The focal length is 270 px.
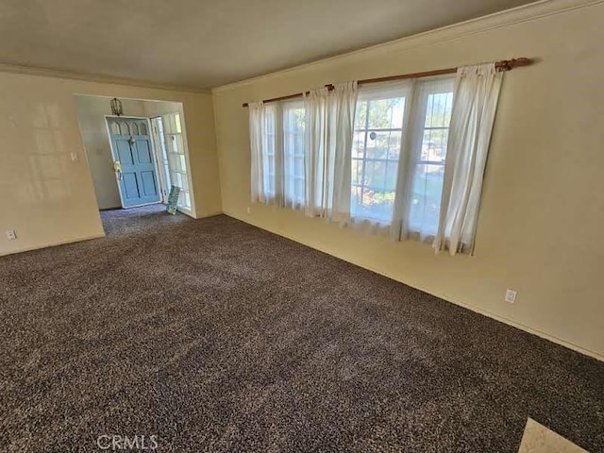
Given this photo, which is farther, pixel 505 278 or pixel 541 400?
pixel 505 278

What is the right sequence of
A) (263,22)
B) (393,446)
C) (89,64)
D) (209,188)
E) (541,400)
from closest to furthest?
(393,446)
(541,400)
(263,22)
(89,64)
(209,188)

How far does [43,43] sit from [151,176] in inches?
170

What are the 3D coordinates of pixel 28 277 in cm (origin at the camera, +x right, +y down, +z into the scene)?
(-304, 57, 301)

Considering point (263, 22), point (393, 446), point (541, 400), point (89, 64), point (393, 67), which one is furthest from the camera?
point (89, 64)

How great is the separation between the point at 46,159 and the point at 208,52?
2836 millimetres

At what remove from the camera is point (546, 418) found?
1.50 m

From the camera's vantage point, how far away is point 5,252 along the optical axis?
3.61m

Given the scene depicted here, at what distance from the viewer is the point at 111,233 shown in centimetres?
450

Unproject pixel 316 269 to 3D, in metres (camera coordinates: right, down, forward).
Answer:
(0.18, 0.52, 3.25)

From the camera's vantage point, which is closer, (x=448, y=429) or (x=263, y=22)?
(x=448, y=429)

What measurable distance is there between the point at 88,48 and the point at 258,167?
7.49 ft

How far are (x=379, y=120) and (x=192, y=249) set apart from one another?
292 cm

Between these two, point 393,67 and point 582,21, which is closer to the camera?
point 582,21

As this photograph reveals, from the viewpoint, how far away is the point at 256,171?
4316 millimetres

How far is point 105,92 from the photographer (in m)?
4.00

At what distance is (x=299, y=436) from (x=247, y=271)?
78.0 inches

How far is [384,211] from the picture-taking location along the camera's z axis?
2900 mm

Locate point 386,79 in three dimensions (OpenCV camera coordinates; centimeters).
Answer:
(81, -140, 258)

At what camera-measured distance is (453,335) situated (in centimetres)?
215

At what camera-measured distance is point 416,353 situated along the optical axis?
197cm

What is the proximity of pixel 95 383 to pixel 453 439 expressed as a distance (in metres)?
2.10

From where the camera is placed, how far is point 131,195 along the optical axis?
250 inches
